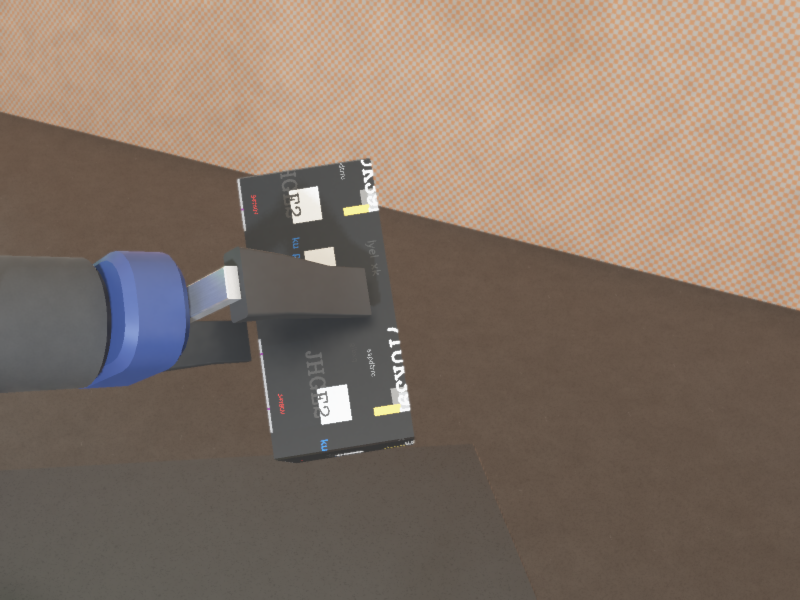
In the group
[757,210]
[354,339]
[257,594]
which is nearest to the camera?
[354,339]

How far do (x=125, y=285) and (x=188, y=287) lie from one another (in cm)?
2.6

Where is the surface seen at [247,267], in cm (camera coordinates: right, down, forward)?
(-5.7, -1.2, 36.3)

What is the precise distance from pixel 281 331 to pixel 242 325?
68 mm

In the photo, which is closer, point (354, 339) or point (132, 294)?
point (132, 294)

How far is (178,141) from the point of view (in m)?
3.538

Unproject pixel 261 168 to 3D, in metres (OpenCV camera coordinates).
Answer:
(-0.483, -0.459, 3.406)

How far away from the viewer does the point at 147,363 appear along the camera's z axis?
0.372 meters

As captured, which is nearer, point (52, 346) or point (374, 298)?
point (52, 346)

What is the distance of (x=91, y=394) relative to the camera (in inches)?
83.79

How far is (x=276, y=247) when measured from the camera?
434 millimetres

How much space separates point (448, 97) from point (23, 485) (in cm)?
229.4

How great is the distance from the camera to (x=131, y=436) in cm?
199.8

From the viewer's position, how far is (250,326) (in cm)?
244.4

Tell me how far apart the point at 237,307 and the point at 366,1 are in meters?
2.766

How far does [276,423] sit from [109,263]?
0.100m

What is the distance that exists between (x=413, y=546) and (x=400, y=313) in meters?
1.740

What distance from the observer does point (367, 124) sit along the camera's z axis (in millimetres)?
3137

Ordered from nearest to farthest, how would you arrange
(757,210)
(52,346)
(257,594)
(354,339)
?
(52,346), (354,339), (257,594), (757,210)

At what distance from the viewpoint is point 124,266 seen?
1.206 feet

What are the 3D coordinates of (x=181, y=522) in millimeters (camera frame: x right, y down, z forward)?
(-186, 190, 832)

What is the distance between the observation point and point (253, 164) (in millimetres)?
3416

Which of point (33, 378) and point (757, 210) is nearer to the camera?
point (33, 378)
